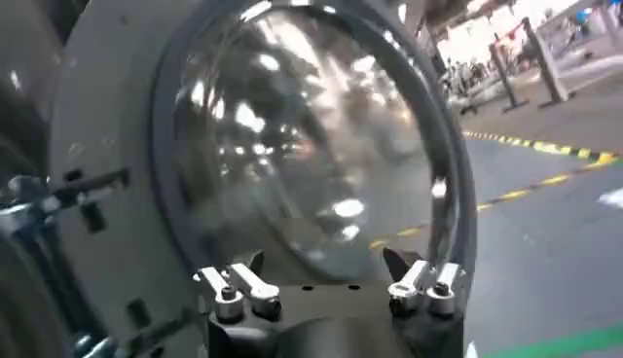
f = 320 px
The estimated depth of the spot at pixel (470, 336) from the camera is 0.806 metres.
